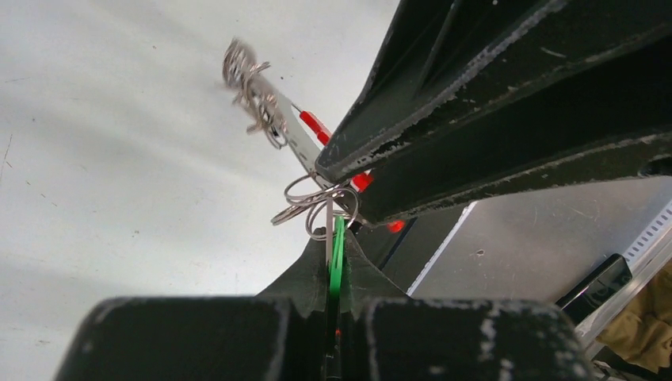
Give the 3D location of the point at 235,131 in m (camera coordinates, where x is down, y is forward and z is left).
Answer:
(-0.057, 0.330, 0.099)

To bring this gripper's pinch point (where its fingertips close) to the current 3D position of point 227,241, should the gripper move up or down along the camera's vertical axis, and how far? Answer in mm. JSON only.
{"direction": "down", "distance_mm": 37}

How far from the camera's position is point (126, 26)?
27.3 cm

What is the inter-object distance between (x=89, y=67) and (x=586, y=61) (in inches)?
13.35

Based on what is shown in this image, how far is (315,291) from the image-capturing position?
0.079m

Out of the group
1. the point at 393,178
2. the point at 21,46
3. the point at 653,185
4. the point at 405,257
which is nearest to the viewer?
the point at 393,178

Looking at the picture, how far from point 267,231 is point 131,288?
0.159 m

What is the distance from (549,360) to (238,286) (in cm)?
41.0

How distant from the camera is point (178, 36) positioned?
28.5 centimetres

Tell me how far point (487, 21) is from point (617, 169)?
5.0 cm

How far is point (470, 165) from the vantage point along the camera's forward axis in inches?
3.80

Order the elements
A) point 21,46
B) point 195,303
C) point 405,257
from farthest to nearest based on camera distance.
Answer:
point 405,257 → point 21,46 → point 195,303

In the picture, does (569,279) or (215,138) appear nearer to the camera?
(215,138)

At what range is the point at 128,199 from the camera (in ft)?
1.082

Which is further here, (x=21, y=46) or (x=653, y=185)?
(x=653, y=185)

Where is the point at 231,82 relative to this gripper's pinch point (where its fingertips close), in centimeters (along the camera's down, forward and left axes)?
(-11.5, 15.4, 9.4)

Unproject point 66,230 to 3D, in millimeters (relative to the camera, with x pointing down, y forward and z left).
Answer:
(38, 326, 263)

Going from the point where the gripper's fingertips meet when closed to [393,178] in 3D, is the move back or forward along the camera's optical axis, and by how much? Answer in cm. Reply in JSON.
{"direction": "back", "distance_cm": 3.5}

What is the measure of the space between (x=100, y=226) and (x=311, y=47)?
0.885 ft

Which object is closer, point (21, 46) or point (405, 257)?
point (21, 46)

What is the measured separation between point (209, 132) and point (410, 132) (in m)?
0.279

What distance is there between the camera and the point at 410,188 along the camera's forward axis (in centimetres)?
10.8

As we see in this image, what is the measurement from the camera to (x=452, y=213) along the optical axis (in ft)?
1.415

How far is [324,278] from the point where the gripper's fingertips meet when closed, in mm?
61

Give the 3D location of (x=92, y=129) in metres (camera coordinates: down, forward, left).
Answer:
(-0.054, 0.297, 0.216)

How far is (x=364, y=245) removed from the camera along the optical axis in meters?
0.421

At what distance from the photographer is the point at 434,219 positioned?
42.8cm
